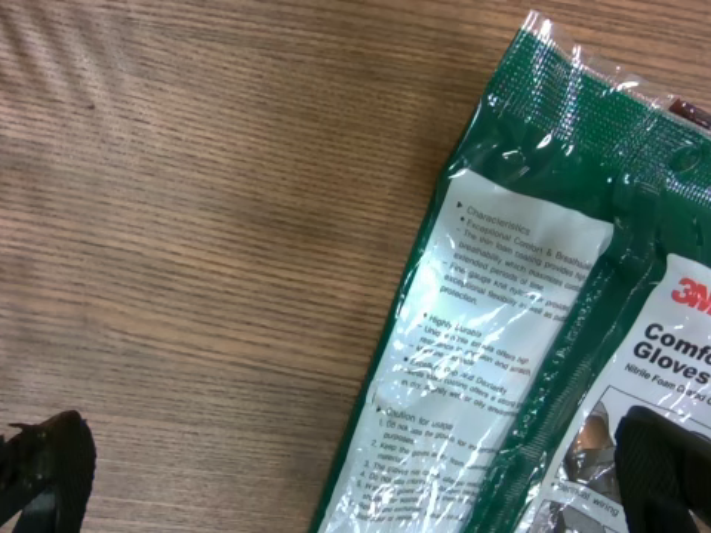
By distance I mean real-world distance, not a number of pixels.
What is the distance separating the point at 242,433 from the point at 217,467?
1.6 centimetres

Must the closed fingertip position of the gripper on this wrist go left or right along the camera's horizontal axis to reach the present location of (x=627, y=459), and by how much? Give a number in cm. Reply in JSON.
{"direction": "right", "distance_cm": 4.5}

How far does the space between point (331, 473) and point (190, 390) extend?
5.7 centimetres

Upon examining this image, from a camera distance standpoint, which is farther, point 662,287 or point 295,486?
point 295,486

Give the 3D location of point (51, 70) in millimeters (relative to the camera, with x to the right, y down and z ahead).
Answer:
(-92, -59, 146)

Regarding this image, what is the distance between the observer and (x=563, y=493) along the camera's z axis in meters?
0.165

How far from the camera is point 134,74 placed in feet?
0.482

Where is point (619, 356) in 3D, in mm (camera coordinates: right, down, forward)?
(86, 29, 153)

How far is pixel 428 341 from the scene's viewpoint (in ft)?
0.493

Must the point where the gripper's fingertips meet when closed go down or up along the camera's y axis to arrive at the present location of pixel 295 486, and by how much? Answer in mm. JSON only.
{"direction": "down", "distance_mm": 45}

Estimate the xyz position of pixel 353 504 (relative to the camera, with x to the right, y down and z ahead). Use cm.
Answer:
(-0.1, 8.2, 16.5)

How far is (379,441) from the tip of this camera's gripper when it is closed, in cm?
6.6

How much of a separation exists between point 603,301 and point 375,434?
0.084 metres

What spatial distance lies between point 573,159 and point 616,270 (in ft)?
0.122

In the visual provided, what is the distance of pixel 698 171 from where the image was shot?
0.488ft

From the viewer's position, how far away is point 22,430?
164 millimetres

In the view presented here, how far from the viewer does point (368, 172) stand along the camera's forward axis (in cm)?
15.4

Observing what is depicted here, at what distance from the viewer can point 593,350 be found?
152 millimetres

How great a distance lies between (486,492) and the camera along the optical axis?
16.3 cm

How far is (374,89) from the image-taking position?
0.150 metres

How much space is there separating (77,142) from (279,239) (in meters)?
0.068

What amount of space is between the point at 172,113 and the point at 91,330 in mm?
76

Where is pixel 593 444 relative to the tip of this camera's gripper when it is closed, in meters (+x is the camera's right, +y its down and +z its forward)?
(0.043, -0.001, -0.008)

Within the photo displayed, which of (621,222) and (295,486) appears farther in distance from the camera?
(295,486)
